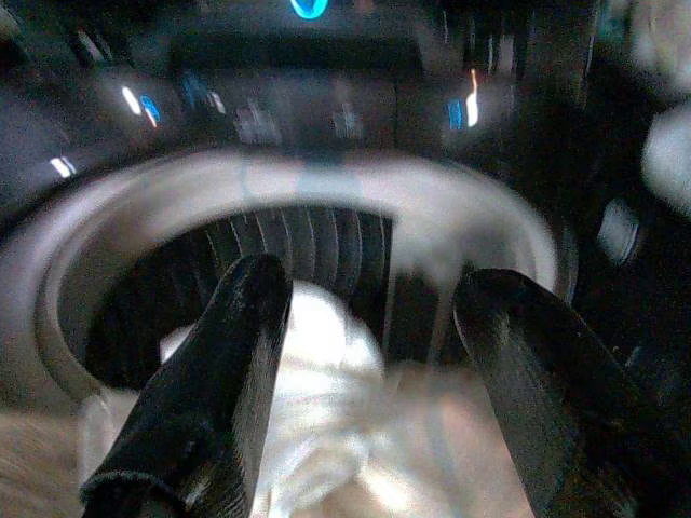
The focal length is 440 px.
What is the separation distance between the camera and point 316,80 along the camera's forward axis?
0.36 m

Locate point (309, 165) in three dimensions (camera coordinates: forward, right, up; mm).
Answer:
(423, -35, 85)

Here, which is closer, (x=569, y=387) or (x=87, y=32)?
(x=569, y=387)

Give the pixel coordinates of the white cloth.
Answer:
(325, 400)

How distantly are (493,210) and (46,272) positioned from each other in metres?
0.41

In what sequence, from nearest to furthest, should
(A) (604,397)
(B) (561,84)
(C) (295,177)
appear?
(A) (604,397)
(B) (561,84)
(C) (295,177)

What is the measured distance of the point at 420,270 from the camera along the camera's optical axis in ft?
1.75

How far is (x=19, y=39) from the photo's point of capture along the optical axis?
0.35 m

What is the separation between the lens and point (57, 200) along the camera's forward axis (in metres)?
0.39

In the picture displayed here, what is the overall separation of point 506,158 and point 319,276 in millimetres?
344

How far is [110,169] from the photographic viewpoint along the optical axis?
1.376ft

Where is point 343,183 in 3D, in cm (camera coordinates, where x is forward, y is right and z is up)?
(49.6, -0.2, 7.9)

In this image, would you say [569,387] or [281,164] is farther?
[281,164]

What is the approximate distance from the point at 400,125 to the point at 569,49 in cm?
13.9

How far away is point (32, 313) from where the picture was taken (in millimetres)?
370

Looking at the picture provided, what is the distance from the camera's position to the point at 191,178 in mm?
463

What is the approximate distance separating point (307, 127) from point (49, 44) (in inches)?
8.64

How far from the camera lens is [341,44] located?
1.124 ft
